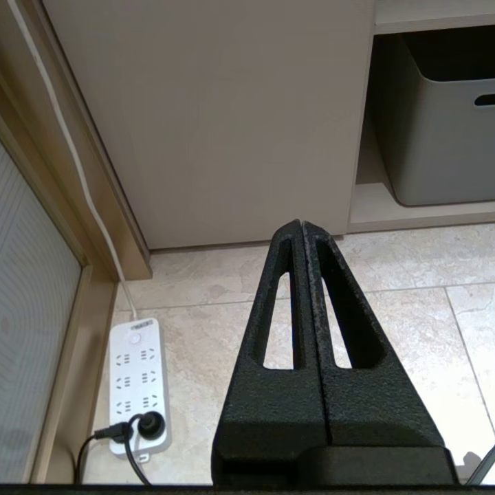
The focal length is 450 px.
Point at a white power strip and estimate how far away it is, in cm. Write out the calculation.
Location: (139, 386)
Edges: (131, 321), (143, 461)
Span in the image = sqrt((143 - 131)^2 + (461 - 321)^2) = 141 px
True span ≈ 24.3 cm
Depth = focal length * true span / span in the image = 450 * 24.3 / 141 = 77.6 cm
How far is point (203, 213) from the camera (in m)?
0.853
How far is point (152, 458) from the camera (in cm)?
70.1
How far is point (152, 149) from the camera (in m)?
0.722
